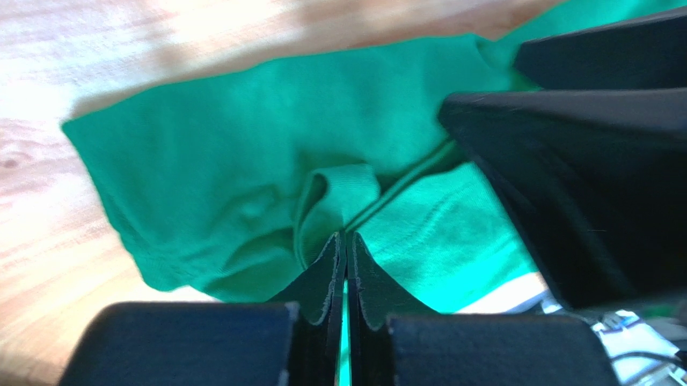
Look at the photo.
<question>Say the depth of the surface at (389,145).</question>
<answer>about 14.7 cm</answer>
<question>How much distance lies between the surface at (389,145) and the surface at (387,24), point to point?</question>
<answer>about 5.1 cm</answer>
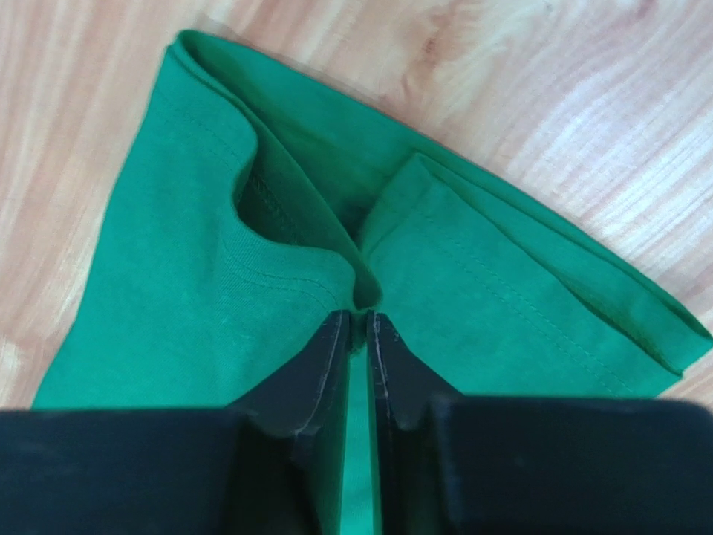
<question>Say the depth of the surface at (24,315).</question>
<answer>about 24.6 cm</answer>
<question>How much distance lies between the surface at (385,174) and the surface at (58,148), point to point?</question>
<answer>about 14.2 cm</answer>
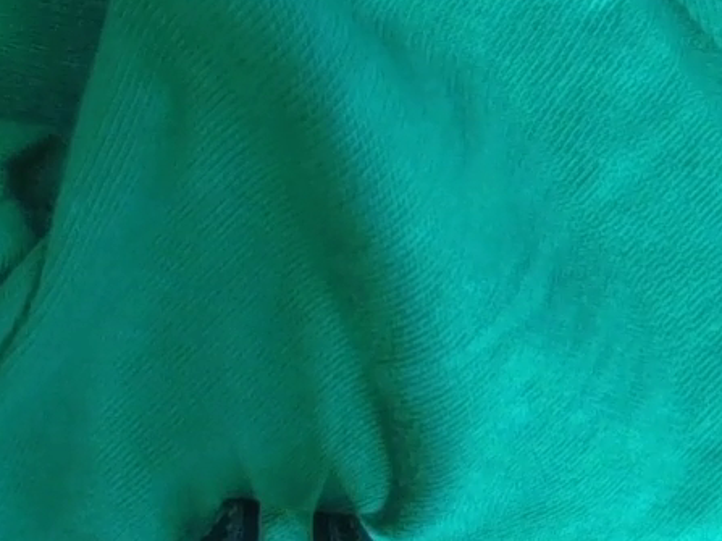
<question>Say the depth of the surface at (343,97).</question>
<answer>about 11.5 cm</answer>
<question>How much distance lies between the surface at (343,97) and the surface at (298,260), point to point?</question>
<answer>about 2.0 cm</answer>
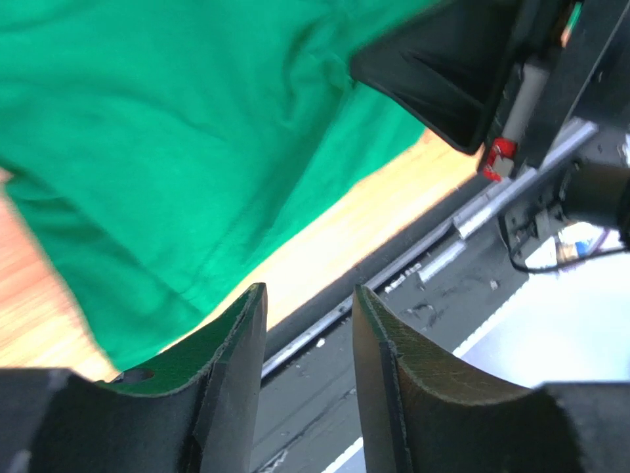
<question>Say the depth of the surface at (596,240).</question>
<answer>about 49.8 cm</answer>
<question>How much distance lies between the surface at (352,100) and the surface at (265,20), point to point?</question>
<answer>about 7.4 cm</answer>
